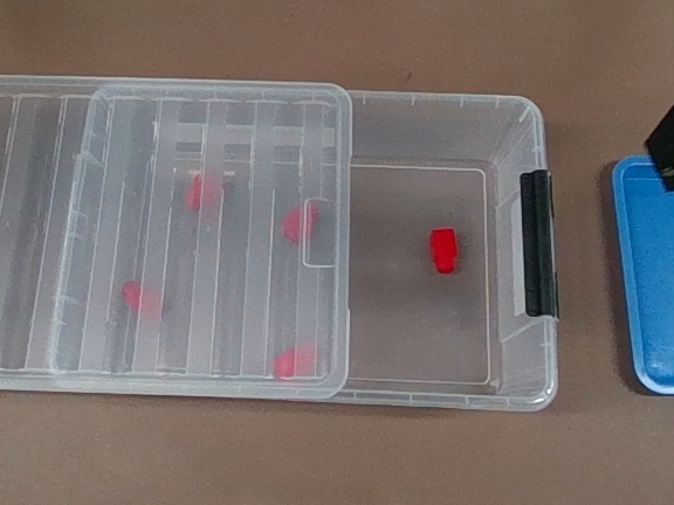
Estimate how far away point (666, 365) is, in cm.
103.9
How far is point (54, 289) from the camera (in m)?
0.905
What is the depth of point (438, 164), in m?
1.151
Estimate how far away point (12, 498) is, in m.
0.997
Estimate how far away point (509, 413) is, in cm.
102.2
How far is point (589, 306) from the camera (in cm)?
107.1
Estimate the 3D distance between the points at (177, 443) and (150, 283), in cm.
26.0
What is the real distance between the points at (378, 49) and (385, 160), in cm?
19.5
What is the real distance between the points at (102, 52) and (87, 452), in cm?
61.7
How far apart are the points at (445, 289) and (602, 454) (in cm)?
29.5
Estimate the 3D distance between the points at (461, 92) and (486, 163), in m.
0.125
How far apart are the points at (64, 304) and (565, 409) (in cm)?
67.0
